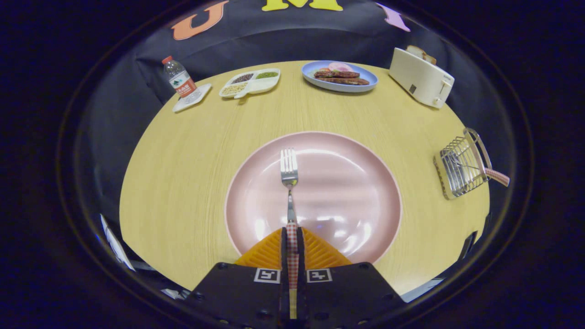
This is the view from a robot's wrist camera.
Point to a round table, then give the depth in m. column 183, row 160, 0.23 m
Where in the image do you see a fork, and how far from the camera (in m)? column 289, row 171, 0.19 m
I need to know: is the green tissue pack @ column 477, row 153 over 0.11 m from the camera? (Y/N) No green tissue pack in this image
